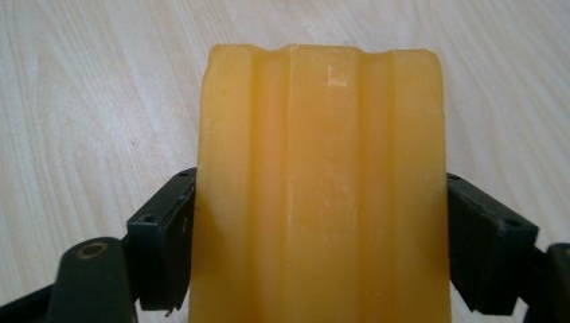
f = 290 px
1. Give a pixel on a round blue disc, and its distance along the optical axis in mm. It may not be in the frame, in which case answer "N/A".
N/A
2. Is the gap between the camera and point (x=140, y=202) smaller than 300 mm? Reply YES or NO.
YES
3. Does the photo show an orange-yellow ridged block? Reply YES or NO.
YES
